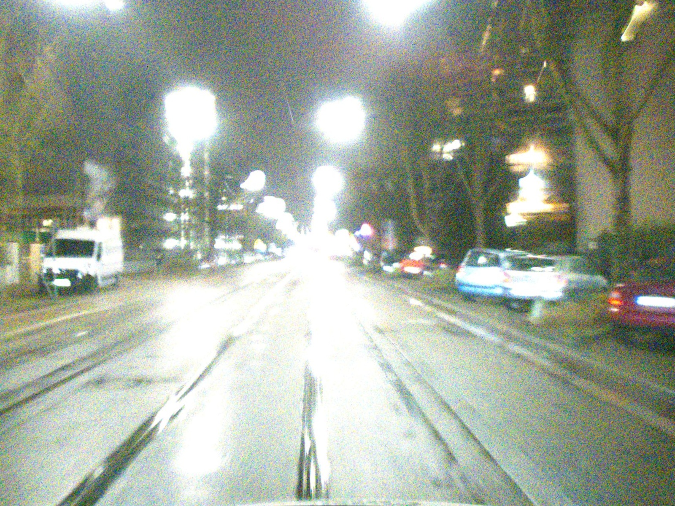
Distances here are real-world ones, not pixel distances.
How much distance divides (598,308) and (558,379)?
590 cm

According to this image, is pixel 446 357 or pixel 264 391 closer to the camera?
pixel 264 391

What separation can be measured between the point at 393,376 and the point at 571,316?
21.9 ft

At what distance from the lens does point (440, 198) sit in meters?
42.8

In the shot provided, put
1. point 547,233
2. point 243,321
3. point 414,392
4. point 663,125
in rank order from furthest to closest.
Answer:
point 547,233 > point 663,125 > point 243,321 > point 414,392

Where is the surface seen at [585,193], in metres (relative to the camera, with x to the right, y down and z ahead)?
(12.46, -2.85, 34.37)

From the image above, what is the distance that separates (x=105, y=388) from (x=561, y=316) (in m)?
9.19

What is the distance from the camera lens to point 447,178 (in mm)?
48068

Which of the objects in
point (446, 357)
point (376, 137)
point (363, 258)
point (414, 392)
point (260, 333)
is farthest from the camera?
point (363, 258)

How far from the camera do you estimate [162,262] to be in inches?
2075

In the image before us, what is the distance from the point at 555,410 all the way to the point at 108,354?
6837mm

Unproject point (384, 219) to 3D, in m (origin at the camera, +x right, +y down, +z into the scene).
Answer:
(3.81, -2.59, 55.42)

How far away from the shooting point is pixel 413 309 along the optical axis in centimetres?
1796

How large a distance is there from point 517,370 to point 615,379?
46.4 inches

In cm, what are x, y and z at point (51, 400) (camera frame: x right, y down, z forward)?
(-305, 150, 725)

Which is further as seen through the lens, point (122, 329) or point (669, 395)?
point (122, 329)

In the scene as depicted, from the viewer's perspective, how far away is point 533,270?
17.6 m

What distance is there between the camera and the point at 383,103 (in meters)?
41.5

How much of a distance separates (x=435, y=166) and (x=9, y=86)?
27626 millimetres

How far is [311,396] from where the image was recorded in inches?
292

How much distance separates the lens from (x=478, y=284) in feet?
66.8

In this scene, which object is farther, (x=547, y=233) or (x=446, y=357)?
(x=547, y=233)

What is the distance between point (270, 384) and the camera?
26.2 ft
